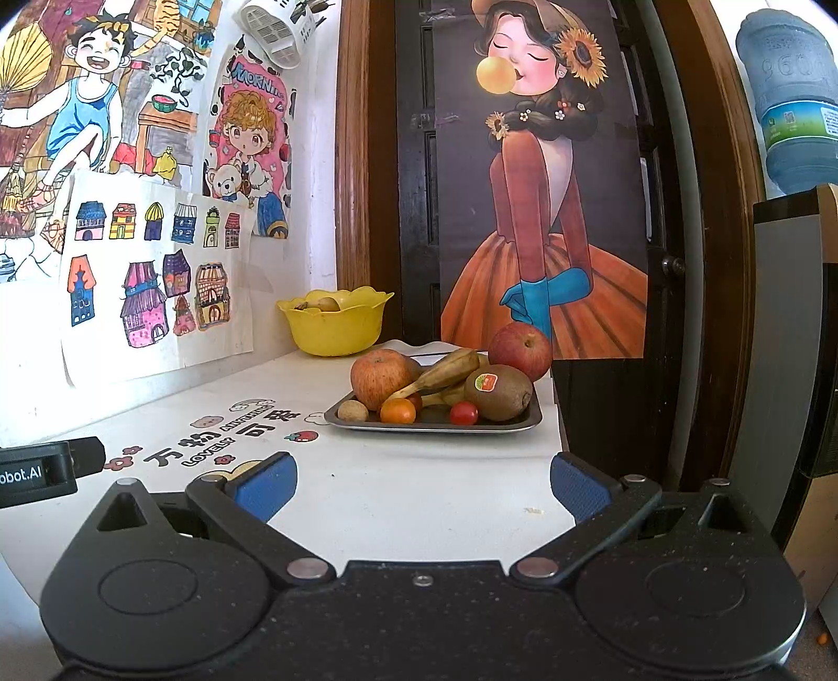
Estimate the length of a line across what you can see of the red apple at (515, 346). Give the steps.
Real size ≈ 6.8 cm
Edge pixels: (493, 337), (551, 361)
Apparent size = √((551 − 493)² + (361 − 337)²) = 63 px
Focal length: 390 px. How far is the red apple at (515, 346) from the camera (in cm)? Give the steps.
Depth = focal length × real size / apparent size = 390 × 6.8 / 63 = 42.1 cm
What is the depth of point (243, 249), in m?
0.626
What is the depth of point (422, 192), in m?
0.994
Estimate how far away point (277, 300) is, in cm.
74.1
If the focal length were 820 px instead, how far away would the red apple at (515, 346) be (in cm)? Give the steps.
Depth = focal length × real size / apparent size = 820 × 6.8 / 63 = 88.5 cm
